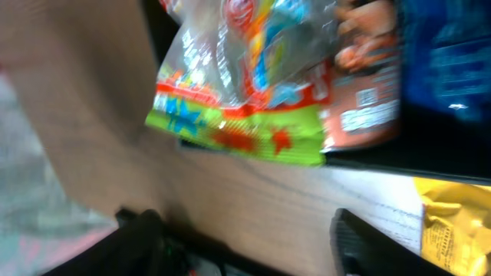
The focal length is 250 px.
Query: To bring the yellow cracker packet located at 456,238 to the middle of the view, should the image content be dragged left or right?
Result: left
Query: Swiping the yellow cracker packet located at 456,238 away from the gripper: left or right, from the camera's view?
Result: right
